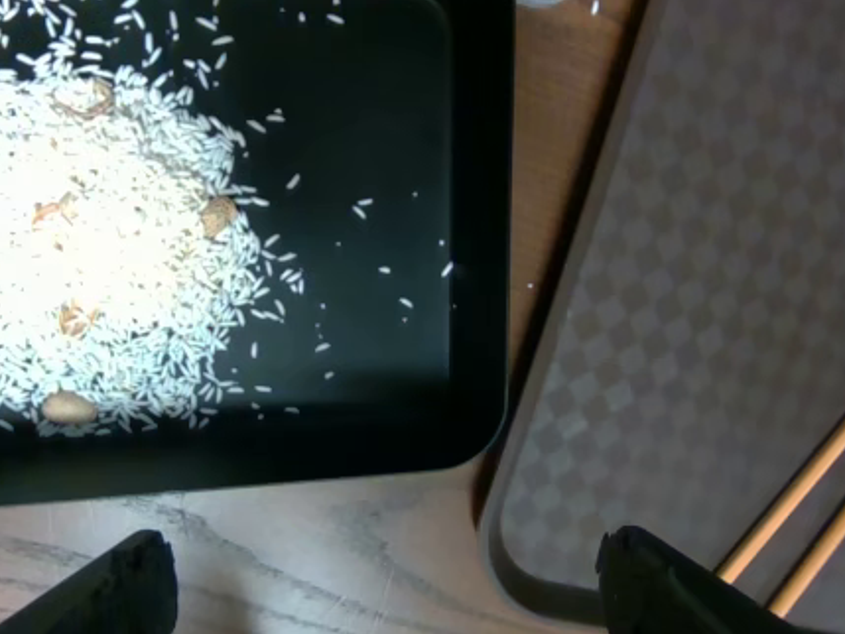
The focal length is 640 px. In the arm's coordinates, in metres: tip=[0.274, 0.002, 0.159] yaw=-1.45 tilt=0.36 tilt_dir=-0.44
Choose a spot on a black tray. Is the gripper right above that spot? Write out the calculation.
Black tray: pixel (389, 85)
Spot straight below the gripper: (297, 357)
Offset right in the image: about 0.034 m
Offset up in the image: about 0.106 m
Image right, in the arm's axes = (cos(yaw), sin(yaw)) = (cos(-1.45), sin(-1.45)) = (0.121, -0.993)
Image up, in the arm's axes = (-sin(yaw), cos(yaw)) = (0.993, 0.121)
Move = offset right * image right + offset up * image up = 0.034 * (0.121, -0.993) + 0.106 * (0.993, 0.121) = (0.109, -0.021) m
Goal = tip + move = (0.274, 0.002) + (0.109, -0.021) = (0.383, -0.019) m
Length of the move = sqrt(0.109^2 + (-0.021)^2) = 0.111 m
Lined up (within 0.02 m)? 0.111 >= 0.02, so no
